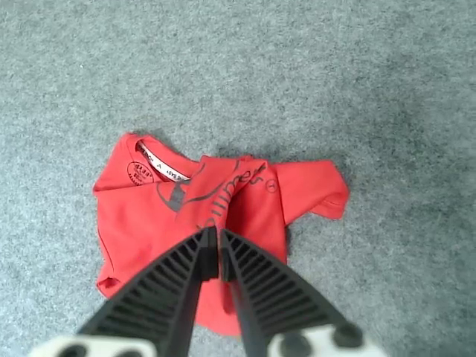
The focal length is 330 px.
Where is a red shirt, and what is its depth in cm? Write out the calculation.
Pixel: (158, 196)
Endpoints: (98, 215), (343, 208)
Size in the image = √((343 − 98)² + (215 − 208)²) = 245 px
True size ≈ 23.4 cm
Depth = focal length × true size / size in the image = 330 × 23.4 / 245 = 31.5 cm
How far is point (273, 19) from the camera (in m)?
0.333
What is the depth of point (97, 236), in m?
0.355
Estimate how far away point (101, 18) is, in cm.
39.2
